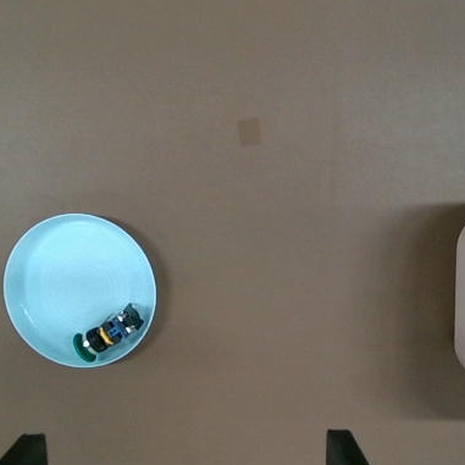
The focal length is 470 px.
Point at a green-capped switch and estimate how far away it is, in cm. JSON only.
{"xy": [109, 331], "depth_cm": 53.9}
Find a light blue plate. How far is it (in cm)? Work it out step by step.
Location: (56, 281)
Edge pixels: (3, 291), (156, 291)
Span in the image = 156 − 3 = 153 px
Real span ≈ 18.6 cm
Depth = focal length × real span ÷ span in the image = 470 × 18.6 ÷ 153 = 57.1 cm
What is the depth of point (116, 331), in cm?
53.8
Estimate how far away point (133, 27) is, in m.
0.527
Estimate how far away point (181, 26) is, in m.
0.523
